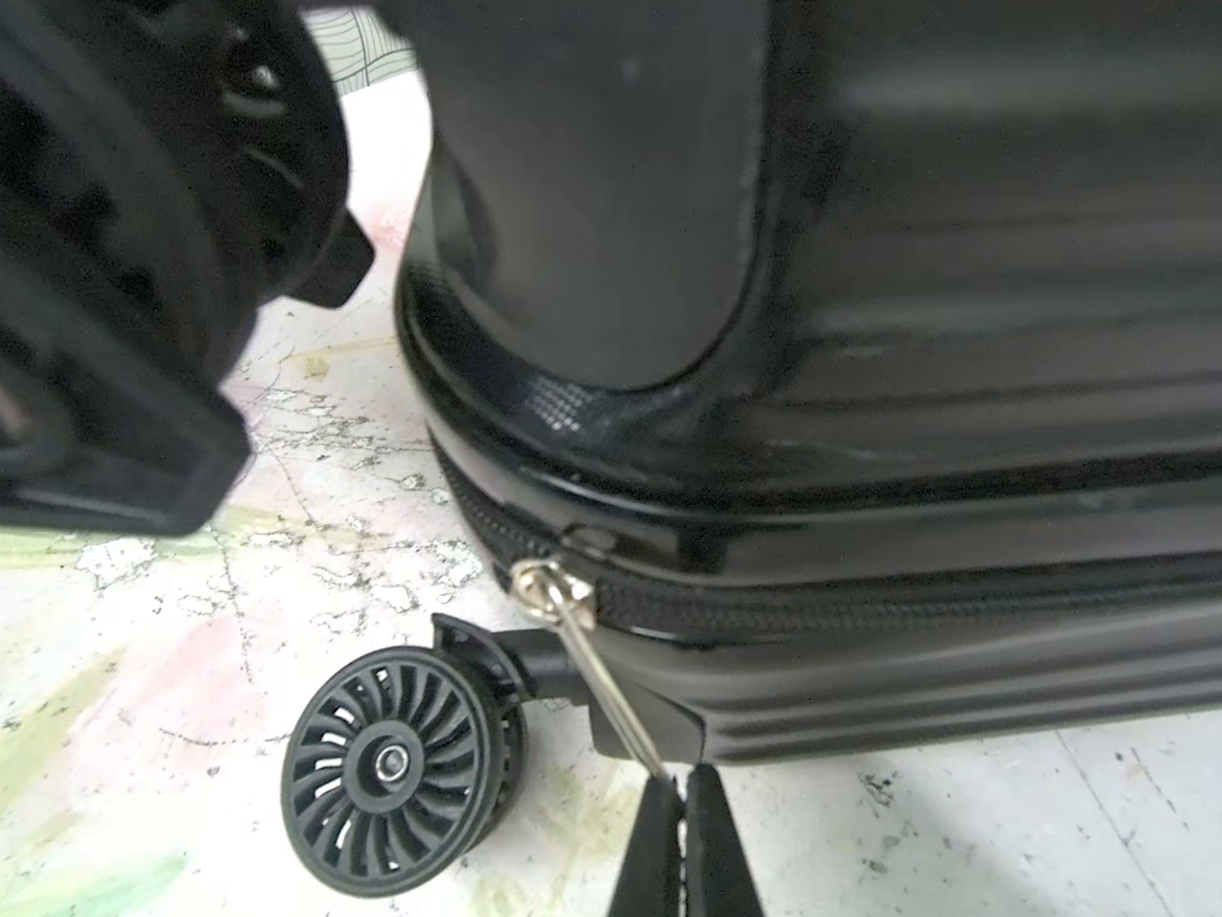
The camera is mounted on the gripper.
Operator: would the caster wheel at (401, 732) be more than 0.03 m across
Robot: Yes
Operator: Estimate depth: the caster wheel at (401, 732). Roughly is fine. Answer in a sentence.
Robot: The camera is 0.16 m from the caster wheel at (401, 732).
